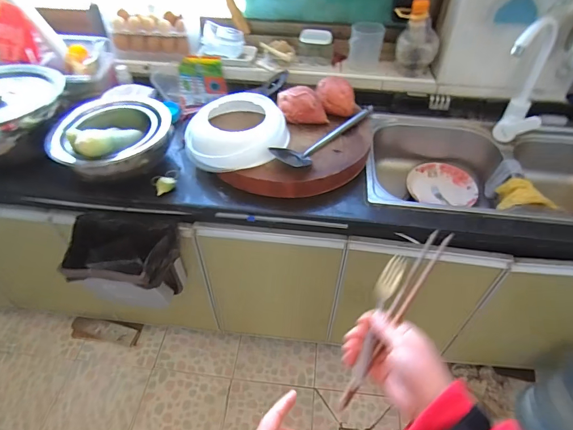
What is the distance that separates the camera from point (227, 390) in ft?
4.233

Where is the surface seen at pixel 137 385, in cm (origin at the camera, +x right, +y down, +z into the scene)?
(-50.6, 57.9, 125.1)

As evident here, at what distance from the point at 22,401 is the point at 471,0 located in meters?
1.759

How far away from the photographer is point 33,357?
1319 millimetres

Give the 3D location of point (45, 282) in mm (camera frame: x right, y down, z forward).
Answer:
(-945, 263, 1441)

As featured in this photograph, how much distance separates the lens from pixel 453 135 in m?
1.023

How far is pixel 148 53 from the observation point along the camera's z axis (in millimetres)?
1086

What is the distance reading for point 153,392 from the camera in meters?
1.238

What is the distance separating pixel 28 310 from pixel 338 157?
4.496 feet

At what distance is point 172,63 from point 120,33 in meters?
0.163

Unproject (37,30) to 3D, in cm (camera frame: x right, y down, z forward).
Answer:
(-67.8, -50.3, 100.3)

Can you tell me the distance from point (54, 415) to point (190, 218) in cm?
87.4

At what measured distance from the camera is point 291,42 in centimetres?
107.2

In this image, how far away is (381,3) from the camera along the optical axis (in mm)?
1063

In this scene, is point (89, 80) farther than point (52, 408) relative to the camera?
No

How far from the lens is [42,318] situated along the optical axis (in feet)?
4.676

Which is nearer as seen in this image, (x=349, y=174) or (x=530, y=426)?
(x=349, y=174)

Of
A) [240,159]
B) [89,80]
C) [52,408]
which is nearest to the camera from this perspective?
[240,159]

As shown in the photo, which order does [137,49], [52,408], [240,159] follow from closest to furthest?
[240,159] < [137,49] < [52,408]

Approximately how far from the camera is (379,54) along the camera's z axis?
1033 millimetres

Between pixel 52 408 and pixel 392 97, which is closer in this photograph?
pixel 392 97

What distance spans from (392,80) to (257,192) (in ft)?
1.786

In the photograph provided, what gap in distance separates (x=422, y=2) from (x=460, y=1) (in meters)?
0.087
